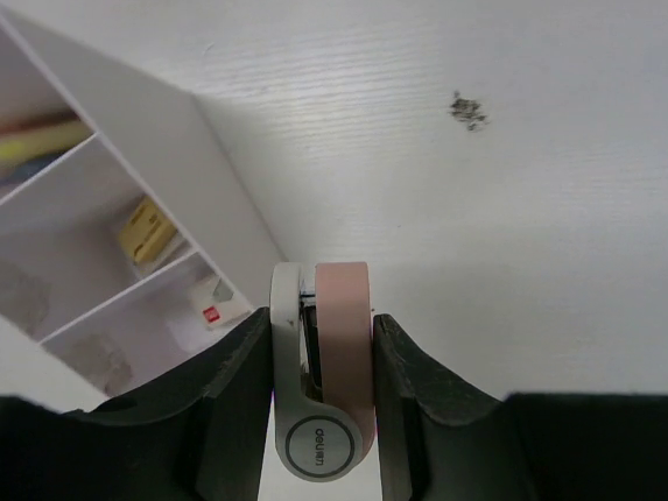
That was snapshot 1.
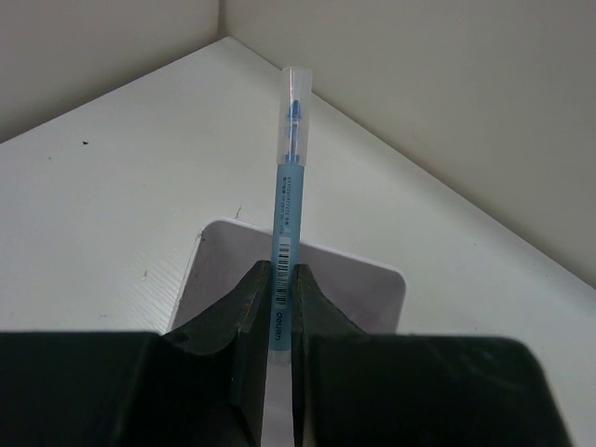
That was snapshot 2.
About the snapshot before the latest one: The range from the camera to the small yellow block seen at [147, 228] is 0.252 m.
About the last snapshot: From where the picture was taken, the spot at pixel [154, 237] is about 0.293 m away.
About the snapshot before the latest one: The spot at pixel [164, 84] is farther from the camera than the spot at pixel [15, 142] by 0.036 m.
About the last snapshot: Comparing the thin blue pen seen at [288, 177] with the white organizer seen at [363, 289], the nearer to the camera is the thin blue pen.
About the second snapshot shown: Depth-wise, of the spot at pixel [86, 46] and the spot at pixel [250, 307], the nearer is the spot at pixel [250, 307].
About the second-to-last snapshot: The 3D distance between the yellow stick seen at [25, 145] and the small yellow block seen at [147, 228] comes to 0.070 m.
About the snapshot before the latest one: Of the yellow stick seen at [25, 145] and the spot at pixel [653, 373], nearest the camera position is the yellow stick seen at [25, 145].
